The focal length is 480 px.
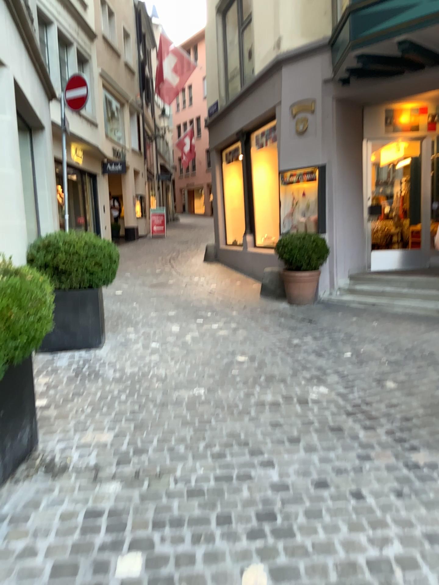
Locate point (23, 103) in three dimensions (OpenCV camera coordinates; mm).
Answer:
(-1934, -1812, 4770)

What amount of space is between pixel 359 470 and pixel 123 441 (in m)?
1.29

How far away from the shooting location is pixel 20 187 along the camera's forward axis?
4492 millimetres

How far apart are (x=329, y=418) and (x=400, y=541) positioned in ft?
3.77

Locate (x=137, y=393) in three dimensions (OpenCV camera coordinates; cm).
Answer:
(-59, 77, 348)

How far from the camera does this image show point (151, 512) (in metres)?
2.09

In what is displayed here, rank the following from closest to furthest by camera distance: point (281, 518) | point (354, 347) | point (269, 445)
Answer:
point (281, 518) < point (269, 445) < point (354, 347)

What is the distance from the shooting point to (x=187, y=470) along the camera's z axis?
2.42 m

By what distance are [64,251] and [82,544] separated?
3.16 meters

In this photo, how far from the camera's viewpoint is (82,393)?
11.4ft

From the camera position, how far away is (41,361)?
4270 millimetres

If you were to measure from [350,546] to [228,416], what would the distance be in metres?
1.29

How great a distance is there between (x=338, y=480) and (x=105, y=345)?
9.74ft

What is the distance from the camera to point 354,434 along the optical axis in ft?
9.30

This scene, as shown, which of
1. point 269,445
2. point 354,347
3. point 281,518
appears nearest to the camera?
point 281,518

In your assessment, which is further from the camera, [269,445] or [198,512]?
[269,445]

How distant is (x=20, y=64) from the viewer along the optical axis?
4.85 m

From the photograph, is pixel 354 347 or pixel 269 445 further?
pixel 354 347

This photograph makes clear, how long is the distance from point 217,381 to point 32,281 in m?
1.76

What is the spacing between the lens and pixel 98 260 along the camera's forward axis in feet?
15.3

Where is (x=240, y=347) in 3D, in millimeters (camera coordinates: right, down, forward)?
(205, 585, 4602)

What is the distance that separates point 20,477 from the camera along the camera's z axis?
93.7 inches
